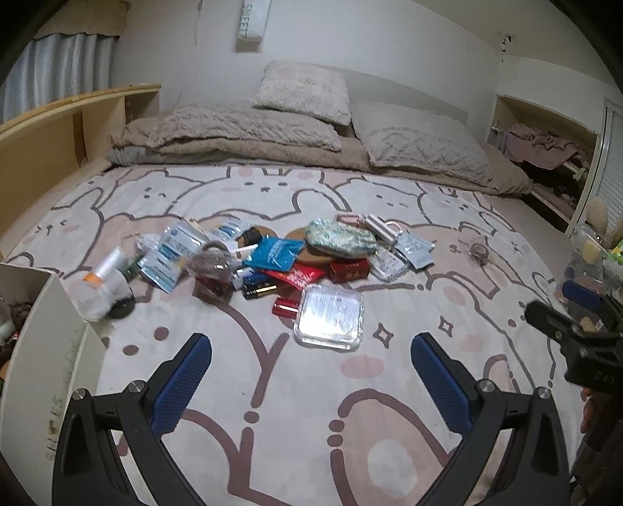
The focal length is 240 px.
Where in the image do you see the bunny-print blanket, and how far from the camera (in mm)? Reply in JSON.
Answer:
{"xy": [312, 409], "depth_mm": 191}

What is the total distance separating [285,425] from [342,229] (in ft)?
0.886

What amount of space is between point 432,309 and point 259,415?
0.264 m

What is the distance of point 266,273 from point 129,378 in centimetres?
21.4

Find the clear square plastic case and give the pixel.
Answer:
[330,320]

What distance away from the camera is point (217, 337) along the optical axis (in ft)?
0.794

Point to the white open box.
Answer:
(43, 350)

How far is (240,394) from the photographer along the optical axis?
194mm

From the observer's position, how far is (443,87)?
0.902 m

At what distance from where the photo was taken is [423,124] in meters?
0.814

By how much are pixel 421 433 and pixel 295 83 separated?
3.412 feet

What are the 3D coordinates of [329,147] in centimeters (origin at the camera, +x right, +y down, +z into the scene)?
(7.0, -39.9, 73.0)

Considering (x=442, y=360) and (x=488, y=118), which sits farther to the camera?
(x=488, y=118)

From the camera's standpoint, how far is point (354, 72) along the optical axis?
864mm

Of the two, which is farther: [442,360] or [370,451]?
[370,451]

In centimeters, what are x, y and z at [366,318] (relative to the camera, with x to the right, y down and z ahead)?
(7.1, 6.5, 28.5)

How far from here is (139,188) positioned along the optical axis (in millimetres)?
484

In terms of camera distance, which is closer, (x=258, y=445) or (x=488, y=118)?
(x=258, y=445)

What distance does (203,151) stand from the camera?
2.100 feet

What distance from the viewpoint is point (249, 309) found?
282 mm
